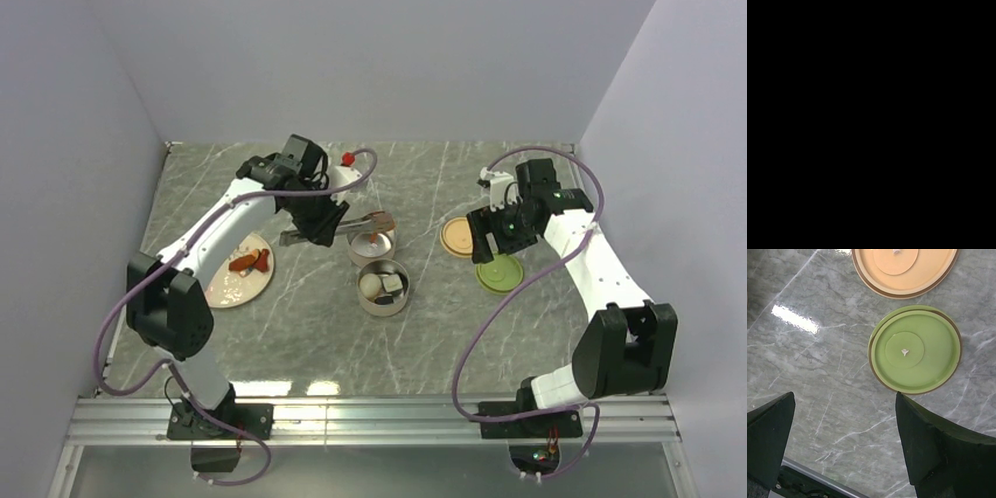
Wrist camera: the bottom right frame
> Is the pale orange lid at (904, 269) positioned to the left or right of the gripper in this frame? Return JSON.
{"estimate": "right"}
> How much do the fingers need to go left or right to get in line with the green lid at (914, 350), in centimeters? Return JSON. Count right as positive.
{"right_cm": 8.3}
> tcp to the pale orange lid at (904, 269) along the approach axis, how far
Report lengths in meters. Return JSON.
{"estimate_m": 0.145}
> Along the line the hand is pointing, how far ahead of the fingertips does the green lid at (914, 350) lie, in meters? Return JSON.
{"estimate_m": 0.100}
